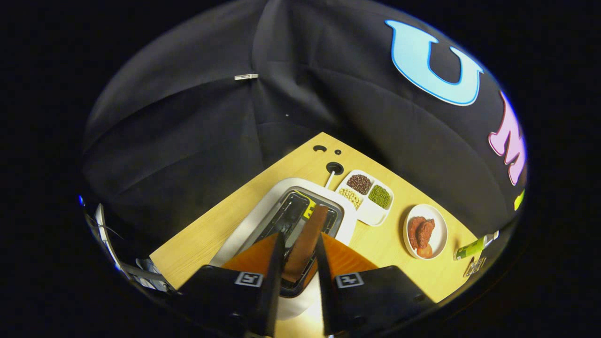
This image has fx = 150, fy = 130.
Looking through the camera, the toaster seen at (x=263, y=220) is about 17.5 cm away.
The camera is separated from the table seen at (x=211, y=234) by 28.7 cm.
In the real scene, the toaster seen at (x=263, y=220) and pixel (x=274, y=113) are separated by 68.1 cm, point to point.
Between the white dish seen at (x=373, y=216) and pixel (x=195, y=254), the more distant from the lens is the white dish seen at (x=373, y=216).
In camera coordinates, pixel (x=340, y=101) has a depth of 49.6 cm.
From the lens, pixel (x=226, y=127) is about 60.4 cm away.
